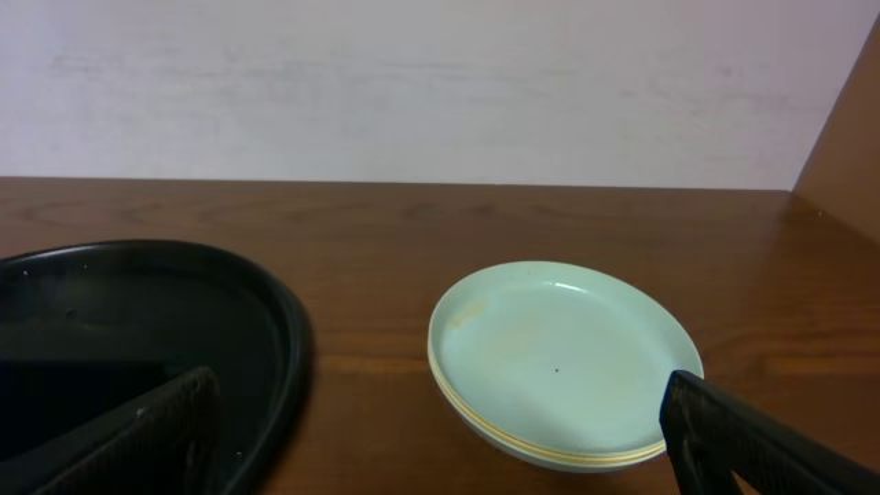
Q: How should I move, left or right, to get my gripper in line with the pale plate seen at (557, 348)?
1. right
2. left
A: 1
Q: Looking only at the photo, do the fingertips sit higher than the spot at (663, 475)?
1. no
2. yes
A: 2
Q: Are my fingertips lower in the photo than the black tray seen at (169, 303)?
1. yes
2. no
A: 1
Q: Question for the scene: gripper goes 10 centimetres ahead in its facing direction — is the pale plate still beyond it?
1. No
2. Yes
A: 2
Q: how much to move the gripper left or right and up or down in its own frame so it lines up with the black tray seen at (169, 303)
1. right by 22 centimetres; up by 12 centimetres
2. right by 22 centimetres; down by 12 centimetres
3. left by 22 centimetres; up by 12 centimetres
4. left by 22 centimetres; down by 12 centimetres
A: 4
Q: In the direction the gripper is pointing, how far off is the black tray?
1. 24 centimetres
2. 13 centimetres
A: 1
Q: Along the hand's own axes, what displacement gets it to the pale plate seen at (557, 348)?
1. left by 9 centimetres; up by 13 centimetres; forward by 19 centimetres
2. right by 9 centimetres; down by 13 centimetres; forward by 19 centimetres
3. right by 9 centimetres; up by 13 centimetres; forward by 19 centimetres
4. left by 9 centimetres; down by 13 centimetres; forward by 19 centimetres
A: 2
